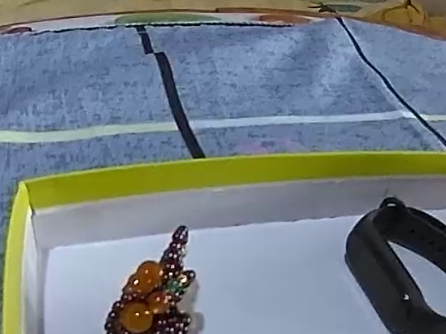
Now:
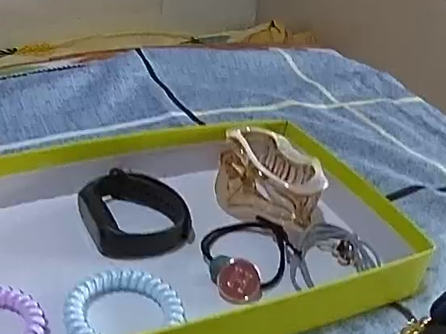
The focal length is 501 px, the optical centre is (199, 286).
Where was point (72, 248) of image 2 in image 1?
[343, 314]
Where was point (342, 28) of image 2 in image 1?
out of view
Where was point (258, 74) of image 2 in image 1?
out of view
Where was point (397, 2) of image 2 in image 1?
out of view
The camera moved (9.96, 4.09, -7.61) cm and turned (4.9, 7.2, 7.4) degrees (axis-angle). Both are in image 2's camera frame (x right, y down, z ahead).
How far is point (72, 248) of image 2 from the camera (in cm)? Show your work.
Match in image 1: (343, 314)
Lens distortion: too large to triangulate
Depth ≈ 25.7 cm
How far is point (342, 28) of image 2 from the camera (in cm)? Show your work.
Match in image 1: out of view, so can't triangulate
Depth ≈ 109.8 cm
